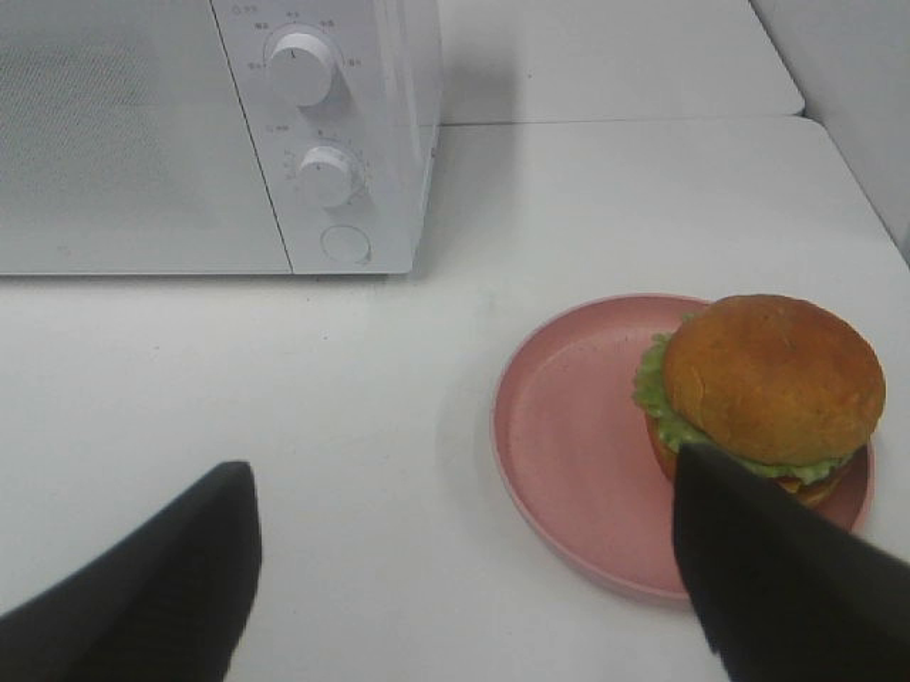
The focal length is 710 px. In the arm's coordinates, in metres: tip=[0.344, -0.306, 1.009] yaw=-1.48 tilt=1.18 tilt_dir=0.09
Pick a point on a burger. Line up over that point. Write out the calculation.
Burger: at (772, 380)
Going straight down, the gripper lands: below the picture
Gap right in the picture ≈ 0.147 m
Gap up in the picture ≈ 0.163 m
Picture right, in the arm's axes = (cos(yaw), sin(yaw)) = (cos(-1.48), sin(-1.48)) = (0.091, -0.996)
Picture up, in the arm's axes = (-sin(yaw), cos(yaw)) = (0.996, 0.091)
Move = gap right × picture right + gap up × picture up = 0.147 × (0.091, -0.996) + 0.163 × (0.996, 0.091) = (0.176, -0.132) m
New position = tip + move = (0.344, -0.306) + (0.176, -0.132) = (0.520, -0.438) m
Length of the move = √(0.176² + (-0.132)²) = 0.220 m
Lined up to begin with (within 0.02 m)? 0.220 ≥ 0.02, so no
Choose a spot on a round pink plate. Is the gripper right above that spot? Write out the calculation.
Round pink plate: at (577, 441)
Going straight down, the gripper lands: below the picture
Gap right in the picture ≈ 0.077 m
Gap up in the picture ≈ 0.202 m
Picture right, in the arm's axes = (cos(yaw), sin(yaw)) = (cos(-1.48), sin(-1.48)) = (0.091, -0.996)
Picture up, in the arm's axes = (-sin(yaw), cos(yaw)) = (0.996, 0.091)
Move = gap right × picture right + gap up × picture up = 0.077 × (0.091, -0.996) + 0.202 × (0.996, 0.091) = (0.208, -0.058) m
New position = tip + move = (0.344, -0.306) + (0.208, -0.058) = (0.552, -0.364) m
Length of the move = √(0.208² + (-0.058)²) = 0.216 m
Lined up (within 0.02 m)? 0.216 ≥ 0.02, so no
